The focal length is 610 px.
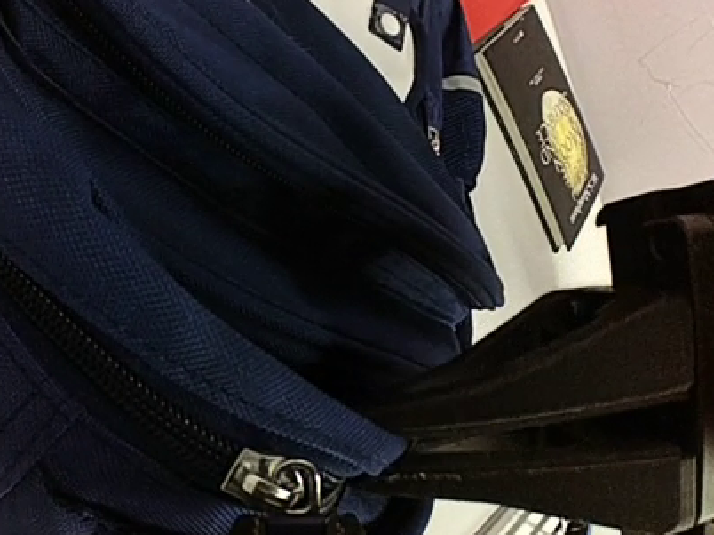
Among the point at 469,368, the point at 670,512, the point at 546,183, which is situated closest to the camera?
the point at 670,512

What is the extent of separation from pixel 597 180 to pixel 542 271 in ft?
0.52

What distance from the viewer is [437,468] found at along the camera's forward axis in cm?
12.8

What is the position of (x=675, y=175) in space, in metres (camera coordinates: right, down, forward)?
(0.383, -0.104, 0.651)

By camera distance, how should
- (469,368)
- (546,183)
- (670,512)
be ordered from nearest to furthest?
(670,512), (469,368), (546,183)

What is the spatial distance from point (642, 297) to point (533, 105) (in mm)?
468

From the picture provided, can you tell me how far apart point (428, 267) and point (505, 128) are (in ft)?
1.31

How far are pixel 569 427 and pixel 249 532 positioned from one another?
0.242 ft

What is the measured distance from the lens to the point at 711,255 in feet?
0.39

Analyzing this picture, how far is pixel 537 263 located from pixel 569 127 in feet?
0.53

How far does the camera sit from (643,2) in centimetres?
60.2

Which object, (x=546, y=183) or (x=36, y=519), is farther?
(x=546, y=183)

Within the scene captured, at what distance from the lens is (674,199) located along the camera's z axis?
130 millimetres

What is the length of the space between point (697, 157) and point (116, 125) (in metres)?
0.68

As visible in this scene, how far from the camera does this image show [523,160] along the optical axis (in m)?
0.55

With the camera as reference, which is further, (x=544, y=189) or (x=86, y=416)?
(x=544, y=189)

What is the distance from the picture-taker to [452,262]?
0.577ft

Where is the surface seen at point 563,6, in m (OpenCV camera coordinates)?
(0.260, -0.314, 0.668)

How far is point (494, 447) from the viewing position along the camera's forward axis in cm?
12.7

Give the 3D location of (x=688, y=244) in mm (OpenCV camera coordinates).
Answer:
(72, -4, 118)

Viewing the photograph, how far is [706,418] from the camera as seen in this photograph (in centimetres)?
11.6

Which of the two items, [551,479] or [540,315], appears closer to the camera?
[551,479]

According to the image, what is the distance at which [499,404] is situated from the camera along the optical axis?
0.12 metres
